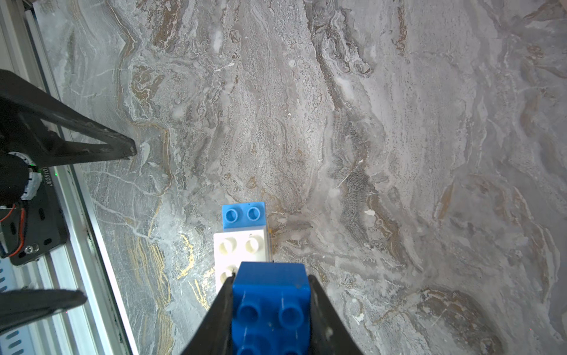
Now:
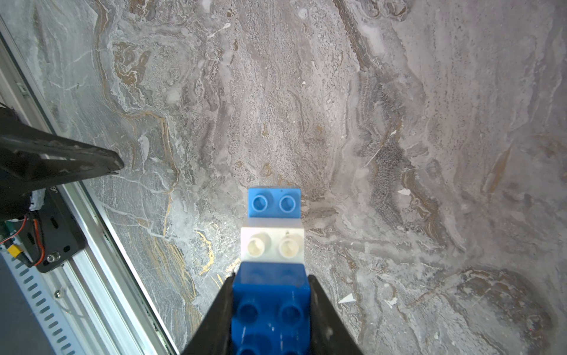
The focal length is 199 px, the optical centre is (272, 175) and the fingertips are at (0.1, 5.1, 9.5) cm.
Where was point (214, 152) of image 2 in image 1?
[207, 163]
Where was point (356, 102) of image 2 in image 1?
[331, 134]
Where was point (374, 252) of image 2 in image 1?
[344, 266]
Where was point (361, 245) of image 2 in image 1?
[332, 259]
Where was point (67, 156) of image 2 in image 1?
[95, 137]
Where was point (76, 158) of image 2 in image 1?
[102, 140]
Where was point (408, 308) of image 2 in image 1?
[374, 326]
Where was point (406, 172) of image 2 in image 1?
[371, 195]
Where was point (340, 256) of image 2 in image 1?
[312, 269]
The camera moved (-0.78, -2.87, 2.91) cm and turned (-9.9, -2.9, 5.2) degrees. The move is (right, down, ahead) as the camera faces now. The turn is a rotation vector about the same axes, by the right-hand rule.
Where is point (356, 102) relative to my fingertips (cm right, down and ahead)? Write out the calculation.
Match in image 1: (331, 134)
Lens distortion: small
Without the rotation = (331, 134) rotated by (9.9, 2.9, -5.2) degrees = (340, 89)
Shift in x = 340 − 356 = -16 px
Pixels from centre = 340 − 272 = 68 px
Depth = (focal length × move right − pixels from centre × move ahead) / shift = (199 × (-0.78) − 68 × 2.91) / (-16) = (-155.22 − 197.88) / (-16) = -353.1 / (-16) = 22.1 cm
Right of the camera ≈ 9.4 cm
Down from the camera ≈ -7.6 cm
From the fingertips = (right, down, depth) − fingertips = (9.4, -7.6, 22.1) − (0.1, 5.1, 9.5) = (9.3, -12.7, 12.6) cm
If I closed now, would that point be between the fingertips? no
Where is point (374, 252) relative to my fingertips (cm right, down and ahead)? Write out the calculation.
Match in image 1: (344, 266)
Lens distortion: small
Without the rotation = (344, 266) rotated by (9.9, 2.9, -5.2) degrees = (357, 222)
Shift in y = 222 − 252 = -30 px
Pixels from centre = 222 − 175 = 47 px
Depth = (focal length × move down − pixels from centre × move ahead) / shift = (199 × (-2.87) − 47 × 2.91) / (-30) = (-571.13 − 136.77) / (-30) = -707.9 / (-30) = 23.6 cm
Right of the camera ≈ 12.3 cm
Down from the camera ≈ 8.5 cm
From the fingertips = (right, down, depth) − fingertips = (12.3, 8.5, 23.6) − (0.1, 5.1, 9.5) = (12.2, 3.4, 14.1) cm
If I closed now, would that point be between the fingertips? no
